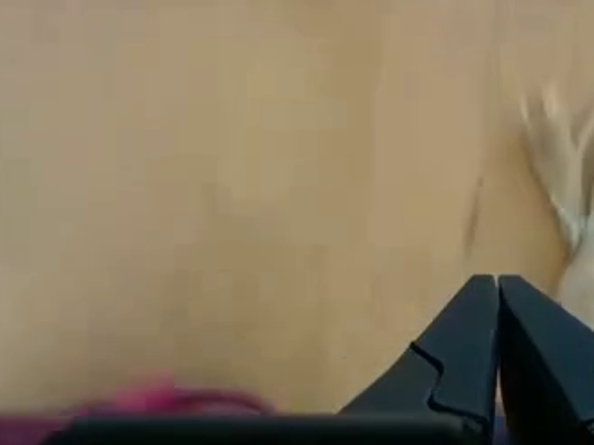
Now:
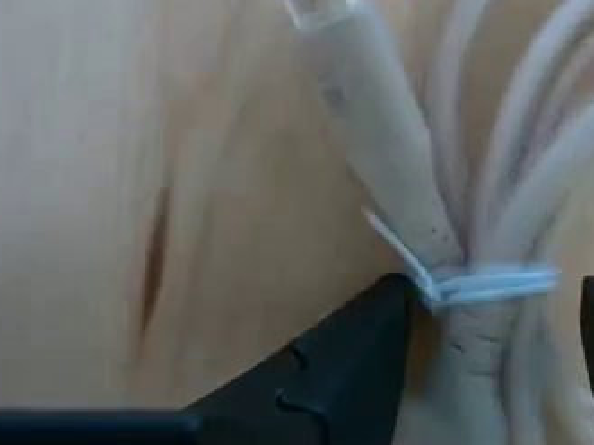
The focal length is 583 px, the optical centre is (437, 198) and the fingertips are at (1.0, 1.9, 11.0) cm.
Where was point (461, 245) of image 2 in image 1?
[586, 211]
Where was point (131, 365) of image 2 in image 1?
[463, 256]
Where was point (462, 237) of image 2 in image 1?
[586, 209]
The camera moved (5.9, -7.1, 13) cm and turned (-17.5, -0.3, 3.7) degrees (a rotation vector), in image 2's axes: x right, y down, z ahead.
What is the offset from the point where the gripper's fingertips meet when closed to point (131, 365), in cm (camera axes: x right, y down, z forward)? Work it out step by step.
In image 1: (463, 256)
Lens distortion: small
With the camera's turn undone = (463, 256) rotated by (17.5, 0.3, -3.7) degrees = (464, 74)
Parallax in x = 464 - 131 = 333 px
Pixels from centre = 464 - 437 = 27 px
Depth = (focal length × move right - pixels from centre × move ahead) / parallax = (583 × 5.9 - 27 × 13) / 333 = (3439.7 - 351) / 333 = 3088.7 / 333 = 9.3 cm
Right of the camera = (x - centre x) × depth / focal length = (131 - 437) × 9.3 / 583 = -4.9 cm
Down from the camera = (y - centre y) × depth / focal length = (365 - 198) × 9.3 / 583 = 2.7 cm
Offset = (right, down, depth) - fingertips = (-4.9, 2.7, 9.3) - (1.0, 1.9, 11.0) = (-5.9, 0.8, -1.7) cm
Between the fingers? no
